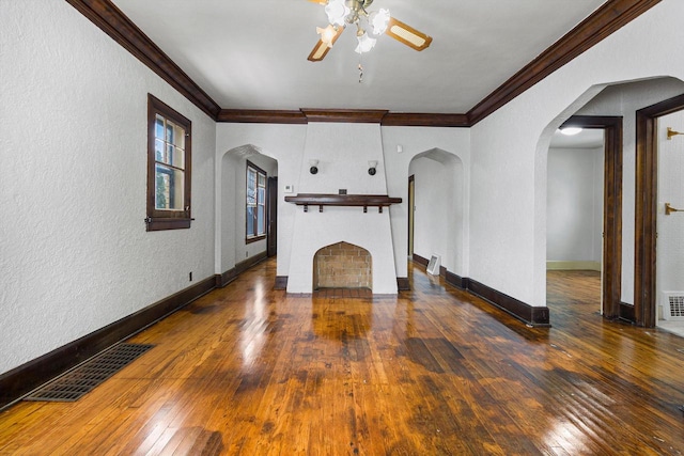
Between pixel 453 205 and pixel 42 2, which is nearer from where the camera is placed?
pixel 42 2

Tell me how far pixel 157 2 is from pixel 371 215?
3.52 metres

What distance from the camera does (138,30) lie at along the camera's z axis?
2.91m

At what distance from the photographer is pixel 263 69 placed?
3.65 meters

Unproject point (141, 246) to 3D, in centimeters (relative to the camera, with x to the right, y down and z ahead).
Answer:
(-198, 18, 318)

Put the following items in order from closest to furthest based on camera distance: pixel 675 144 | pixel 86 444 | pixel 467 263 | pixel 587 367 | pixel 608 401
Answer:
1. pixel 86 444
2. pixel 608 401
3. pixel 587 367
4. pixel 675 144
5. pixel 467 263

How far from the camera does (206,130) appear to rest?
15.7 feet

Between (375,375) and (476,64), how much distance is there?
3.30 m

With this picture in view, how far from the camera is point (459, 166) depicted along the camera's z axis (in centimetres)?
536

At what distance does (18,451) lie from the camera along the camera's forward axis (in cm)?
154

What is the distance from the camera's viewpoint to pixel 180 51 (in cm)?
330

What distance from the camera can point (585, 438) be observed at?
5.48ft

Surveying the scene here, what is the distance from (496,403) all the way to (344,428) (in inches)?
38.4

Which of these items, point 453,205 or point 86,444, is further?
point 453,205

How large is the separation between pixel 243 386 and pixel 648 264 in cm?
410

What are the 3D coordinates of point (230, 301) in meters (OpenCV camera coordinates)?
(-1.51, 1.00, 4.34)

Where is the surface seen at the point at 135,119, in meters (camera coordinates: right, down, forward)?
(-1.99, -1.05, 3.08)

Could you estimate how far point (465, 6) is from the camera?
8.23 feet

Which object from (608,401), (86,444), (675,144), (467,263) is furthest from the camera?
(467,263)

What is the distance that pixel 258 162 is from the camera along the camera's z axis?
7668 mm

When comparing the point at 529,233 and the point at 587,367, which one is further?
the point at 529,233

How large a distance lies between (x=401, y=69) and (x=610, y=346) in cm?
340

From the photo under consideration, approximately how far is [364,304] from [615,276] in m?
2.92
